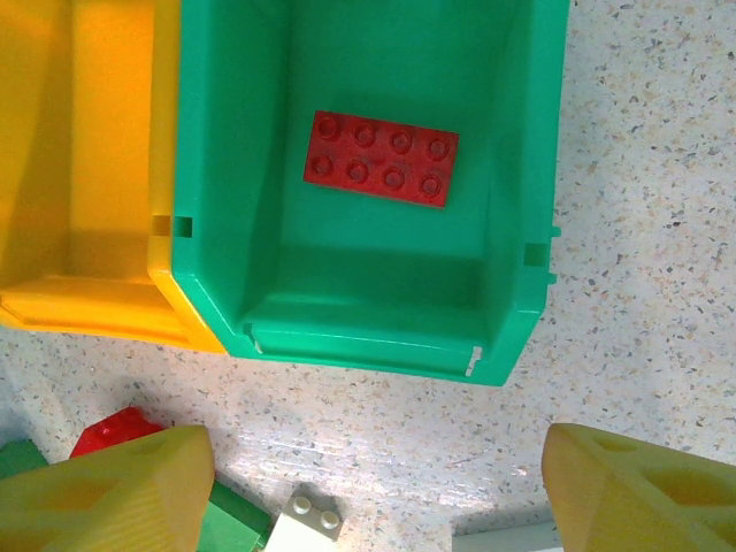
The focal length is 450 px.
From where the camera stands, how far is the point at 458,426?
22.1cm

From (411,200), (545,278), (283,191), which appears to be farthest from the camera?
(283,191)

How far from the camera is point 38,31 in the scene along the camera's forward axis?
215mm

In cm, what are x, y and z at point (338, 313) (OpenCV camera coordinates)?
(-1.4, 1.4, 19.8)

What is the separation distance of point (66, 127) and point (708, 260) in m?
0.319

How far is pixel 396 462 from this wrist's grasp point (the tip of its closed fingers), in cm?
14.7

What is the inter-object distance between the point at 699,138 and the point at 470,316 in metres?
0.126

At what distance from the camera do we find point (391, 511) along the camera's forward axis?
0.230 metres

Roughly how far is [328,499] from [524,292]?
0.165m

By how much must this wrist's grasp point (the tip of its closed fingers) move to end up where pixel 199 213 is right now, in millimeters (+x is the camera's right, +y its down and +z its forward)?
(-58, -57, 57)

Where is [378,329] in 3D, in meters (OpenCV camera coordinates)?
(0.004, 0.019, 0.180)

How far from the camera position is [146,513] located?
0.067 meters

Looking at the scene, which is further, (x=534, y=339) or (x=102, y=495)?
(x=534, y=339)

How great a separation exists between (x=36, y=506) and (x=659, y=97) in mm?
245

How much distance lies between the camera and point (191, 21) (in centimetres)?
14.3

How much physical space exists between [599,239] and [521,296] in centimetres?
9.2

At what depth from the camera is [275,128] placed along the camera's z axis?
20.4cm

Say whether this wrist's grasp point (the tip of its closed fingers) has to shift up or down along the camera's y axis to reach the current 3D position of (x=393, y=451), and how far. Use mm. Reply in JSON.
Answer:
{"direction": "down", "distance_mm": 52}

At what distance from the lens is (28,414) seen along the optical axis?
263 mm

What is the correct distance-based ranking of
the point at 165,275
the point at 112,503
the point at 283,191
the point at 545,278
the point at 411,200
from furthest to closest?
the point at 283,191, the point at 411,200, the point at 165,275, the point at 545,278, the point at 112,503

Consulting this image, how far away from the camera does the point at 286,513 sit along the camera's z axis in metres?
0.226

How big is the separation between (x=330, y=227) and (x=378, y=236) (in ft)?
0.079

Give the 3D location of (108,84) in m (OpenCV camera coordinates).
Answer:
(-0.136, -0.102, 0.232)

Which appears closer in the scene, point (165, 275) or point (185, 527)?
point (185, 527)

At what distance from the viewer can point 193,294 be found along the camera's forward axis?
162 mm

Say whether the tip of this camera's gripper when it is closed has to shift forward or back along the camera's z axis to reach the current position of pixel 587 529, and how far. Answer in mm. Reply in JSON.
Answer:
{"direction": "back", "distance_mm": 17}

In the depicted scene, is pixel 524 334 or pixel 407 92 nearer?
pixel 524 334
